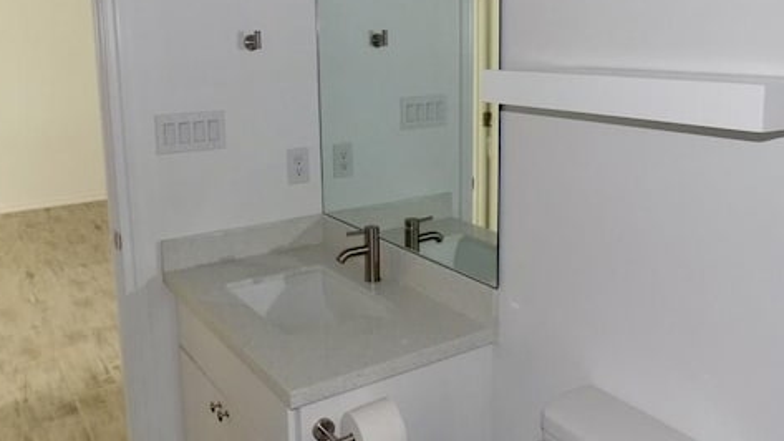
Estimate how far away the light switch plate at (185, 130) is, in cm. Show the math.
Edges: (155, 135), (224, 130)
Real size ≈ 21.3 cm
Size in pixels = √((224 − 155)² + (135 − 130)²) = 69 px
Focal length ≈ 720 px
Distance from the camera = focal length × real size / size in pixels = 720 × 21.3 / 69 = 222.3 cm
